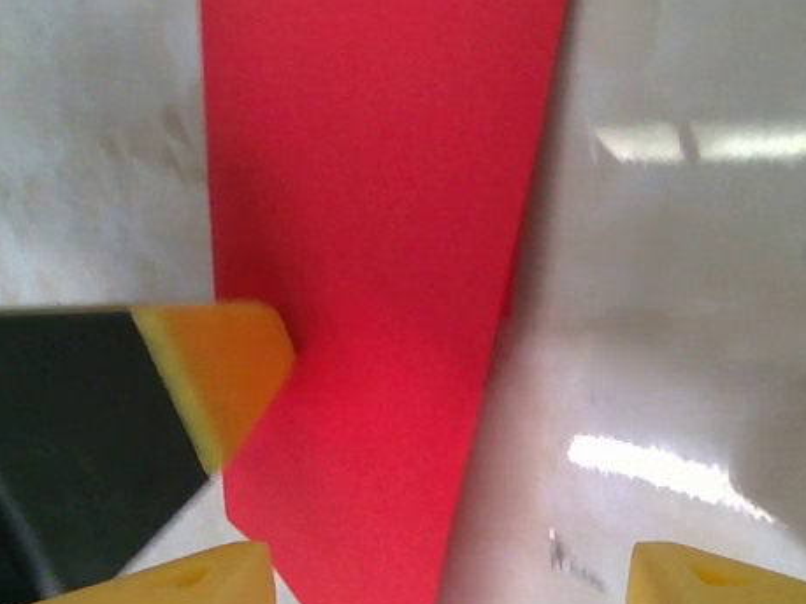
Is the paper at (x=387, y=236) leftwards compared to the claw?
yes
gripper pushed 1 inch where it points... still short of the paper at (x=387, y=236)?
yes
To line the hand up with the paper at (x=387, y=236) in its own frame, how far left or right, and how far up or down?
left by 1.2 cm; up by 2.8 cm
